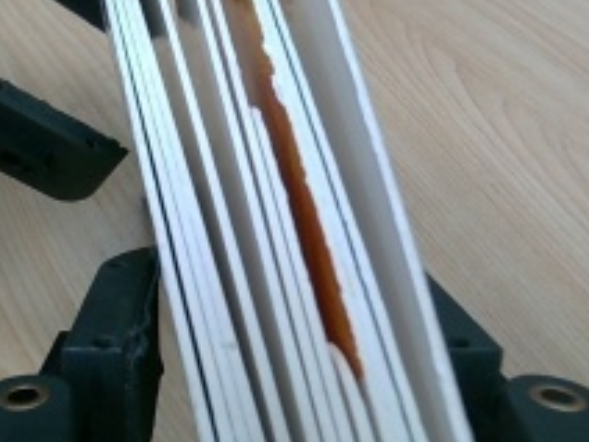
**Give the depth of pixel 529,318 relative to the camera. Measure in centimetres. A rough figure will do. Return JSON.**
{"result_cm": 21}

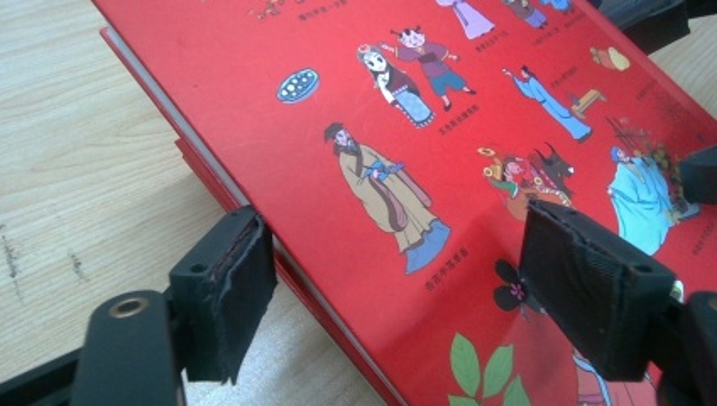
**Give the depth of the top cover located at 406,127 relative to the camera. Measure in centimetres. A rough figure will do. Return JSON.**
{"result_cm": 10}

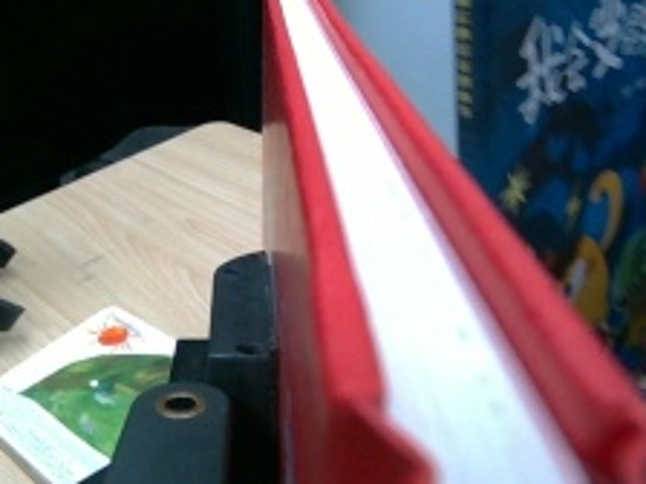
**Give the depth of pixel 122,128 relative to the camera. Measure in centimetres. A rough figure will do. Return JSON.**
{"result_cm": 182}

